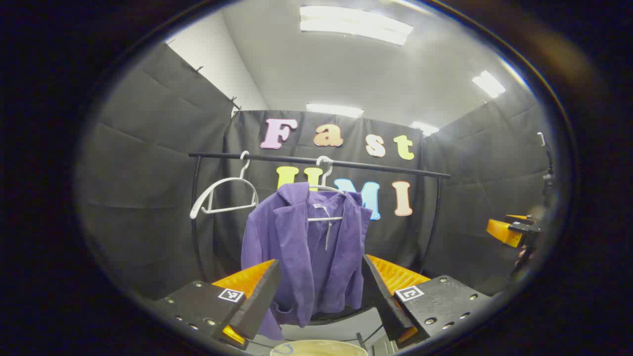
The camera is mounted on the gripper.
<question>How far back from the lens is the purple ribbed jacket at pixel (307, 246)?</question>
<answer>34.5 cm</answer>
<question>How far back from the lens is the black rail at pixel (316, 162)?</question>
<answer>46.7 cm</answer>
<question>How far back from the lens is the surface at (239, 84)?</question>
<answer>155.5 cm</answer>
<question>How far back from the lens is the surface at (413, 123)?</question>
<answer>269.9 cm</answer>
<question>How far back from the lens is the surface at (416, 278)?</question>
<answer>7.9 cm</answer>
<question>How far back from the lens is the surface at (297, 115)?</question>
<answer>135.7 cm</answer>
